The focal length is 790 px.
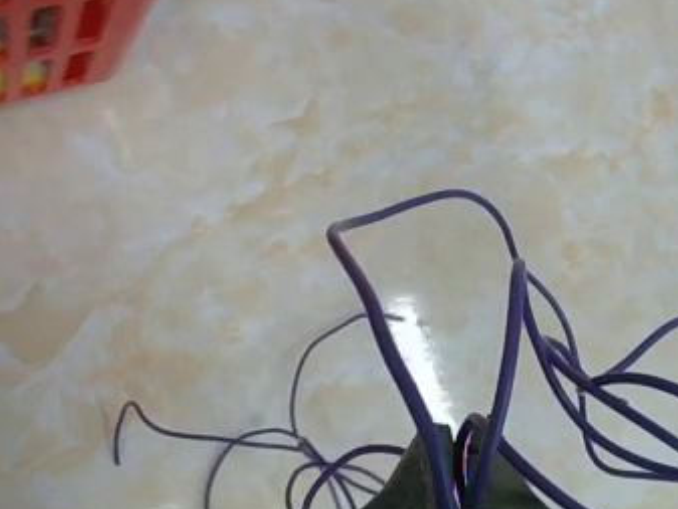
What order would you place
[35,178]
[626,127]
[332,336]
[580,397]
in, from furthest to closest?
[626,127] → [580,397] → [332,336] → [35,178]

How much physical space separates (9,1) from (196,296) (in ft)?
0.494

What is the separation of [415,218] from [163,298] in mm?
125

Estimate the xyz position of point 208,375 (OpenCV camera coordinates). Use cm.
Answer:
(-5.7, 5.4, 35.4)

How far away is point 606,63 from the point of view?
442mm

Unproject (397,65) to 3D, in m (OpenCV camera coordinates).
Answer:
(0.030, -0.094, 0.405)

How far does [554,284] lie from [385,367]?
10.5cm

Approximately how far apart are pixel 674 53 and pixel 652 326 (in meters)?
0.166

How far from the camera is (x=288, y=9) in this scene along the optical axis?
1.291 feet

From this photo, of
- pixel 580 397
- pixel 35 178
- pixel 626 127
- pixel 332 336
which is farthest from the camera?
pixel 626 127

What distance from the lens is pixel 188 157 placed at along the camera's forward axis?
0.368 meters

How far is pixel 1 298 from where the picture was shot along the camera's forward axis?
0.338m

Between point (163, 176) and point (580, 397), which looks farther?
point (580, 397)

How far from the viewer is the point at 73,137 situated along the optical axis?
356mm

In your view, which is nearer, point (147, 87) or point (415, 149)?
point (147, 87)

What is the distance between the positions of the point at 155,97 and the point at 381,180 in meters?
0.107

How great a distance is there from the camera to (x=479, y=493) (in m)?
0.101

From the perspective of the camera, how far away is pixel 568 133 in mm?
428

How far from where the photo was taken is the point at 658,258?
432mm

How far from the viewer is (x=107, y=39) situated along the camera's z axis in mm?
297

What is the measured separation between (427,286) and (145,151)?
0.142m

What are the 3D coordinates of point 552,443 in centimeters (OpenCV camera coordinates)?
(11.1, 9.9, 39.4)

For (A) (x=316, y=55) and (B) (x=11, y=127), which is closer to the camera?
(B) (x=11, y=127)
